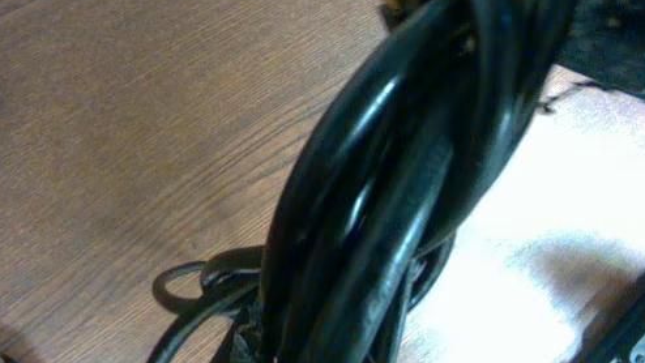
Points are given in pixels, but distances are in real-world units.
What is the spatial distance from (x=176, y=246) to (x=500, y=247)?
10.69 inches

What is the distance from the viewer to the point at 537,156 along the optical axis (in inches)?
15.25

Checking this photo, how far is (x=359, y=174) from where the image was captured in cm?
6.3

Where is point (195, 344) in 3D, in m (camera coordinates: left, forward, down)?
(0.086, 0.285, 0.109)

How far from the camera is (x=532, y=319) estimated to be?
15.72 inches

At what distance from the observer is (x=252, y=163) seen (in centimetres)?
29.1

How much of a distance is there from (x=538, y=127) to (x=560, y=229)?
99mm

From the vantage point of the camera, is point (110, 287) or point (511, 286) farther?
point (511, 286)

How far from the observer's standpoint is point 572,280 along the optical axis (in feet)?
1.361

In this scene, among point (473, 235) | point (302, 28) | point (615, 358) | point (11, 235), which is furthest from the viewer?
point (615, 358)

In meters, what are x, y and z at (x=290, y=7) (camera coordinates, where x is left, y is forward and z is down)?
(0.023, 0.293, -0.123)

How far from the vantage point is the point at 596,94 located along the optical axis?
41.0 centimetres

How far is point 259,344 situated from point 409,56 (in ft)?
0.167

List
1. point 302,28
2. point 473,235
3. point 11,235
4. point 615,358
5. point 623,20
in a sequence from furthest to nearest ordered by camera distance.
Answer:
point 615,358 > point 473,235 > point 302,28 > point 11,235 > point 623,20

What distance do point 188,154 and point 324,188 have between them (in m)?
0.230

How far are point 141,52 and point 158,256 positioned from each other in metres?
0.131

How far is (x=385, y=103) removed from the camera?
63mm

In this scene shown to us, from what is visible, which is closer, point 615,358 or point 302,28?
point 302,28

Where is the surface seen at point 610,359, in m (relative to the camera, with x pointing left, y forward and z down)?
(-0.271, 0.416, 0.168)

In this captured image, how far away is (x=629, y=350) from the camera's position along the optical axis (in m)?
0.414

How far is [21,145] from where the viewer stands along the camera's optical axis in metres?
0.239

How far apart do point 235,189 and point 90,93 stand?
0.109m

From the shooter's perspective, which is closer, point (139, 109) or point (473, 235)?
point (139, 109)
